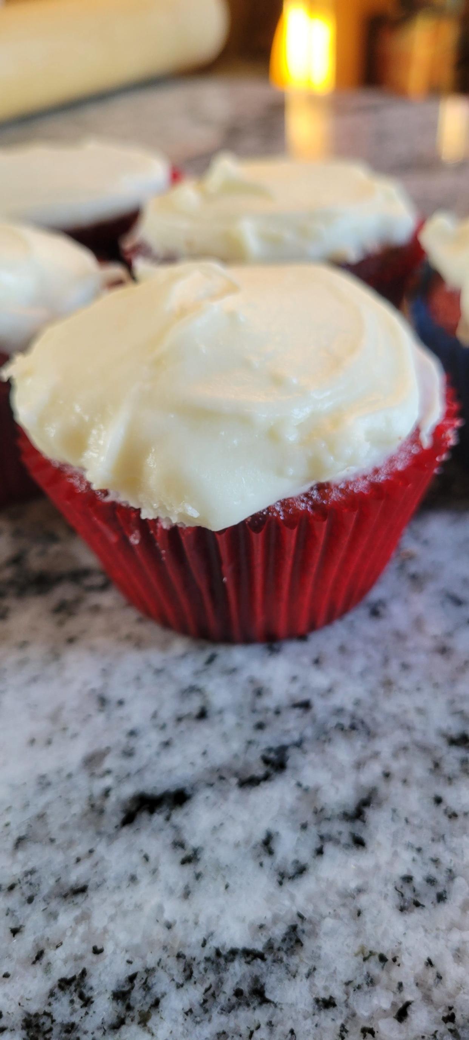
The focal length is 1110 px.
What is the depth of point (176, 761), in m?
0.180
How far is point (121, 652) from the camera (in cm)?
19.9
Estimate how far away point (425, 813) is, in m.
0.170
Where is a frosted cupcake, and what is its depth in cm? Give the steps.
Pixel: (236, 440)
Endpoints: (17, 415), (436, 465)
Size in the image = sqrt((436 - 17)**2 + (465 - 415)**2) = 422 px
True size ~ 6.7 cm
Distance from the camera = focal length * true size / size in the image = 1110 * 6.7 / 422 = 17.6 cm
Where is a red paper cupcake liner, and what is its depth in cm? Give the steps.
Pixel: (255, 551)
Endpoints: (102, 564), (402, 529)
Size in the image = sqrt((402 - 102)**2 + (564 - 529)**2) = 302 px
True size ~ 5.1 cm
Distance from the camera = focal length * true size / size in the image = 1110 * 5.1 / 302 = 18.7 cm
